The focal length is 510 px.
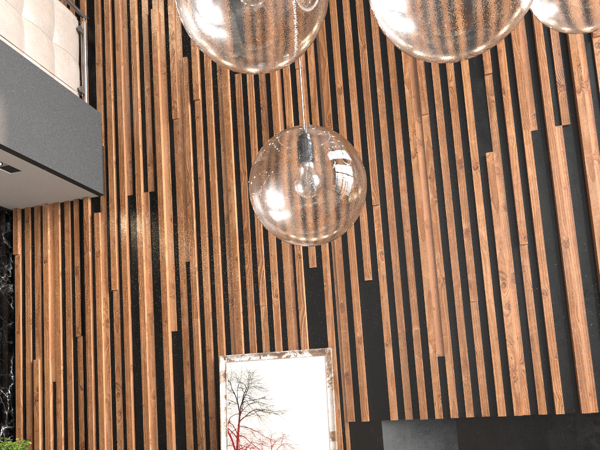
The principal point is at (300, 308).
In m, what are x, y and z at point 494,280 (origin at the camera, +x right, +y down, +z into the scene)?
(1.12, -0.16, 2.94)

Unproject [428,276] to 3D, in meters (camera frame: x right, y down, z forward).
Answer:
(0.75, -0.19, 3.01)

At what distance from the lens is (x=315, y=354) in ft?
10.2

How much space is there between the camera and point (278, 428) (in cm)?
310

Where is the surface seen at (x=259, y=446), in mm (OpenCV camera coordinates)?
(-243, 838, 3110)

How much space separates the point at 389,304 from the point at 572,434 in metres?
1.40

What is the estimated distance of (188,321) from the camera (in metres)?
3.39

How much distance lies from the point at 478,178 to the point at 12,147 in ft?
8.64

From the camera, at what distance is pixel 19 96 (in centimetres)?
292

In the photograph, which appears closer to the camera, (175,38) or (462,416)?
(462,416)

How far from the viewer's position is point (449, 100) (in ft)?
10.2

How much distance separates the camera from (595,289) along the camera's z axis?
111 inches

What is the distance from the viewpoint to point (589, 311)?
9.22 feet

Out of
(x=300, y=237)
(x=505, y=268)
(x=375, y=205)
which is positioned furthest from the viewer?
(x=375, y=205)

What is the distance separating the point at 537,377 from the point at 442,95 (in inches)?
69.2

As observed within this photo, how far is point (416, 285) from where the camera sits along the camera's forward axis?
120 inches

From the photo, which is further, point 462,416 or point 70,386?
point 70,386

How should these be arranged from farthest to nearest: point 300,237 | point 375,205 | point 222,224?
point 222,224, point 375,205, point 300,237

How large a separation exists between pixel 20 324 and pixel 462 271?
3.06 meters

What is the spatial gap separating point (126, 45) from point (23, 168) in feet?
4.23

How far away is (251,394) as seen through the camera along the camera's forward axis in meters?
3.18

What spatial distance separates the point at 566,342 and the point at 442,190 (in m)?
1.11

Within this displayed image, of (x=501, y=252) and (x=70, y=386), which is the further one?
(x=70, y=386)
